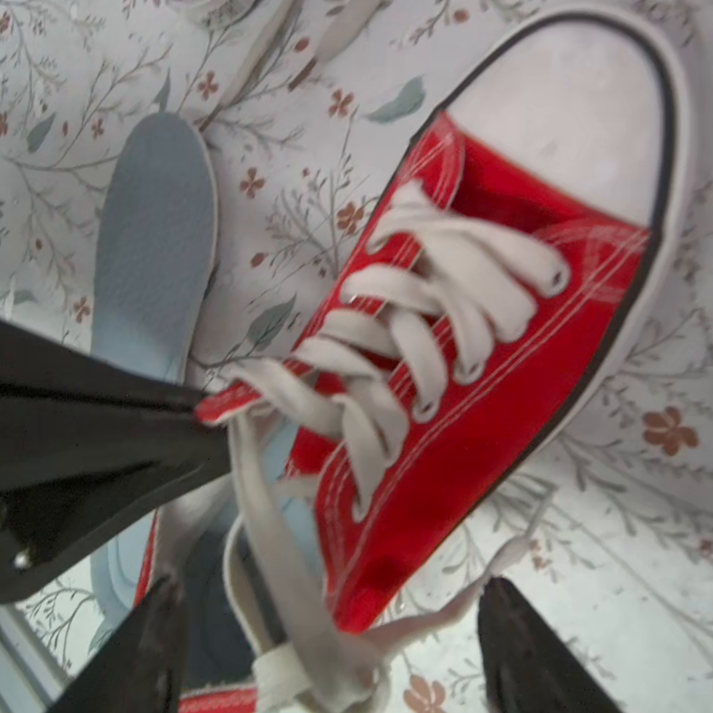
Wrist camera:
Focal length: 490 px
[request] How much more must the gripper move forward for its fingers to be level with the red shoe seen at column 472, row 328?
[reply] approx. 51 mm
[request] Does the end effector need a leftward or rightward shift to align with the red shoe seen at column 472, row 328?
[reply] right
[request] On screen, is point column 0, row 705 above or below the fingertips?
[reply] below
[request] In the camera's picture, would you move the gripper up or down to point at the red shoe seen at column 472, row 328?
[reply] up
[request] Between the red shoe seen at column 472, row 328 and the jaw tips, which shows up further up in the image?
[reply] the red shoe seen at column 472, row 328
